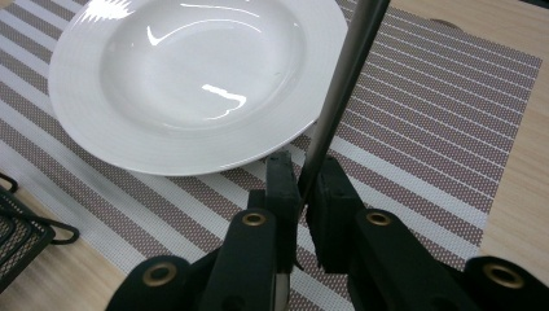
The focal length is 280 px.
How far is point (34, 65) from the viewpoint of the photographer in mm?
245

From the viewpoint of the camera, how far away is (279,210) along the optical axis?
0.240ft

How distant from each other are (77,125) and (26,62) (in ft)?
0.448

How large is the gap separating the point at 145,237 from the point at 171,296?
0.143 metres

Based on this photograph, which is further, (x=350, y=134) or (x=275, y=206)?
(x=350, y=134)

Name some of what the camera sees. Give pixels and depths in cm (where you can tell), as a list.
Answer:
- black wire caddy (18,239)
- striped placemat (420,130): 20.1 cm
- white plate (188,78): 22.1 cm

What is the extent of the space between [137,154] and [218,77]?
3.56 inches

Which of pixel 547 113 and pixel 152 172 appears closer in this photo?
pixel 152 172

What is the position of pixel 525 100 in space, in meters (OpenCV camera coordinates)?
(0.188, -0.041, 0.210)

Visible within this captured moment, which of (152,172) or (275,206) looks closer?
(275,206)

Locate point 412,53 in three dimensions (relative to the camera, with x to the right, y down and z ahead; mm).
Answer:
(116, -85, 234)

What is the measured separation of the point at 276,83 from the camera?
21.1 centimetres

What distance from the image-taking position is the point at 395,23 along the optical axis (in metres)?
0.251

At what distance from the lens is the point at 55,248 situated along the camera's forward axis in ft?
0.574

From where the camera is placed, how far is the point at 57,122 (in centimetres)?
21.7

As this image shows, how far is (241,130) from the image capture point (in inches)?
6.92

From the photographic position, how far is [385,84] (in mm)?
220

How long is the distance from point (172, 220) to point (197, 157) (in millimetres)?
48
